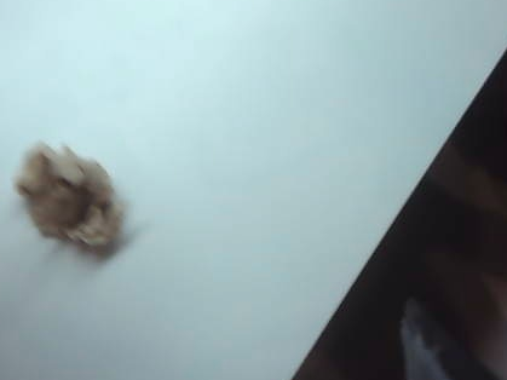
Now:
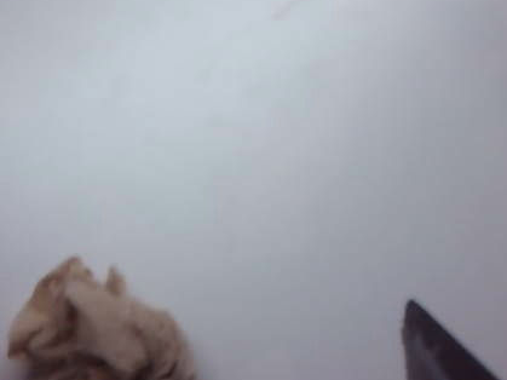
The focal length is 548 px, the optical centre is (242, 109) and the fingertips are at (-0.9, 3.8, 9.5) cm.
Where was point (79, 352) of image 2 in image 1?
[51, 177]
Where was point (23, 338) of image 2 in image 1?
[21, 181]
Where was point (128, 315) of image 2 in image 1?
[73, 159]
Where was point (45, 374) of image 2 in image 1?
[35, 197]
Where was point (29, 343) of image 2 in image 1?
[24, 183]
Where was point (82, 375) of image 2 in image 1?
[55, 190]
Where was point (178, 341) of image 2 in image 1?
[101, 172]
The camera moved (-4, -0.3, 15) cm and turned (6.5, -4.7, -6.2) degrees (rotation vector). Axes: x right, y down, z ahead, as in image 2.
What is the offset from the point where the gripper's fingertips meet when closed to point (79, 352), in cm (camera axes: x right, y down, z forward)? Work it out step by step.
In image 1: (51, 177)
Lens distortion: small
With the camera's turn undone = (51, 177) rotated by (-6.5, 4.7, 6.2) degrees = (88, 220)
Shift in y = 220 - 352 = -132 px
Pixels from centre = 220 - 109 = 111 px
Depth = (focal length × move down - pixels from centre × move ahead) / shift = (548 × (-0.3) - 111 × 15) / (-132) = (-164.4 - 1665) / (-132) = -1829.4 / (-132) = 13.9 cm
Right of the camera = (x - centre x) × depth / focal length = (79 - 242) × 13.9 / 548 = -4.1 cm
Down from the camera = (y - centre y) × depth / focal length = (352 - 109) × 13.9 / 548 = 6.2 cm
Offset = (right, down, depth) - fingertips = (-4.1, 6.2, 13.9) - (-0.9, 3.8, 9.5) = (-3.2, 2.4, 4.4) cm
Would closing now pinch that exact spot? no
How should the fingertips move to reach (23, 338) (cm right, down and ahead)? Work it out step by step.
In image 1: (21, 181)
Lens distortion: small
With the camera's turn undone = (21, 181) rotated by (-6.5, 4.7, 6.2) degrees = (58, 220)
Shift in y = 220 - 338 = -118 px
Pixels from centre = 220 - 109 = 111 px
Depth = (focal length × move down - pixels from centre × move ahead) / shift = (548 × (-0.3) - 111 × 15) / (-118) = (-164.4 - 1665) / (-118) = -1829.4 / (-118) = 15.5 cm
Right of the camera = (x - centre x) × depth / focal length = (23 - 242) × 15.5 / 548 = -6.2 cm
Down from the camera = (y - centre y) × depth / focal length = (338 - 109) × 15.5 / 548 = 6.5 cm
Offset = (right, down, depth) - fingertips = (-6.2, 6.5, 15.5) - (-0.9, 3.8, 9.5) = (-5.3, 2.7, 6.0) cm
Would closing now pinch that exact spot? no
